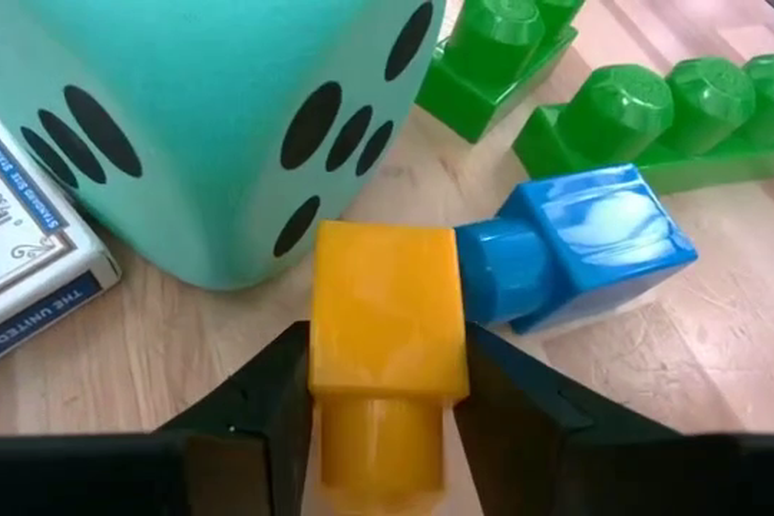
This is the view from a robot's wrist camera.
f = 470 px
Suppose this photo were printed on window glass so it reads correctly from indoors. Seen from outdoors, is the yellow brick at (386,306) to the right or left of the cyan dotted die at (207,112)?
=> left
In image pixels, stepping by dx = x of the yellow brick at (386,306) minus x of the cyan dotted die at (207,112) moves you which way, left or right?
=> right
